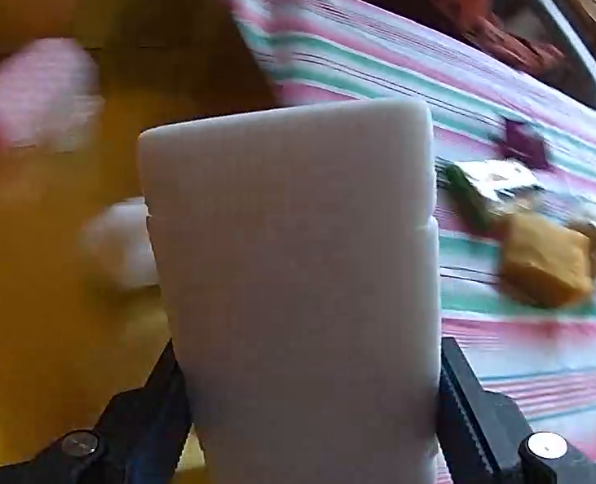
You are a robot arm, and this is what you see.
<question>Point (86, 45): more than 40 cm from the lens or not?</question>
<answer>Nope</answer>
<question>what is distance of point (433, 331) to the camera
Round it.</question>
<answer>Depth: 10 cm.</answer>
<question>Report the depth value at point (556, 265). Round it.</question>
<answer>It's about 33 cm away.</answer>
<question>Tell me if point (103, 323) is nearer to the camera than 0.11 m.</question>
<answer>Nope</answer>
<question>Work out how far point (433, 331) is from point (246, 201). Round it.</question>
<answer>It's about 4 cm.</answer>
